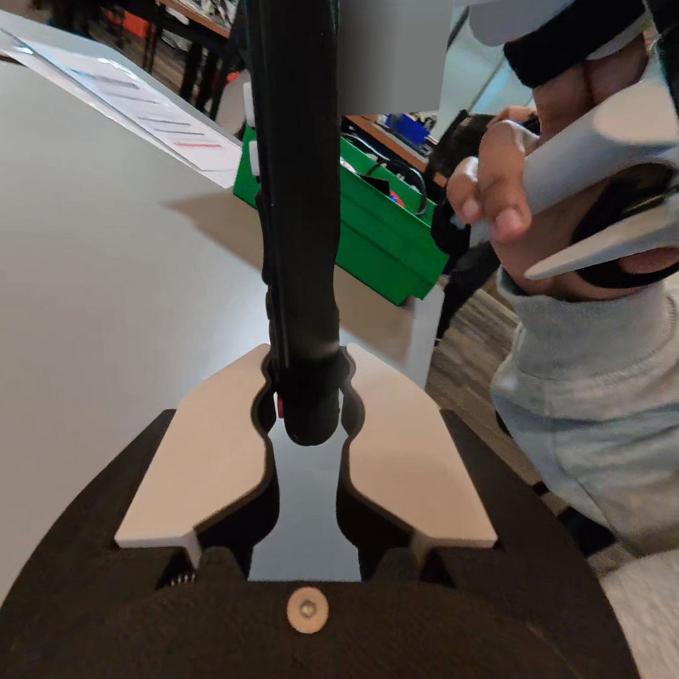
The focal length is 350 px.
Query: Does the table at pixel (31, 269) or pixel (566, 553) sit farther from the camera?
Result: table at pixel (31, 269)
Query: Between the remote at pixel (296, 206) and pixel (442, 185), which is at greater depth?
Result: pixel (442, 185)
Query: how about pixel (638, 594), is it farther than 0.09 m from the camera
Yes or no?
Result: yes
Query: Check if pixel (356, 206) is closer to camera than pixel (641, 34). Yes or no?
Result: no
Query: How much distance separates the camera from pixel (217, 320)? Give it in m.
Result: 0.27
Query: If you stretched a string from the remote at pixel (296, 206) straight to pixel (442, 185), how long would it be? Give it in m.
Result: 1.66
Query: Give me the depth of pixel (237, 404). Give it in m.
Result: 0.09
